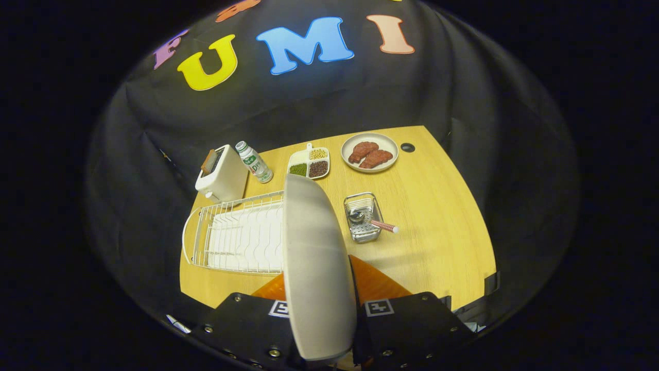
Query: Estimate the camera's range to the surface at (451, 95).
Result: Roughly 540 mm.
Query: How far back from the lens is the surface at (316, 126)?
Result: Roughly 732 mm.
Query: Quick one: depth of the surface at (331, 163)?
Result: Roughly 595 mm.
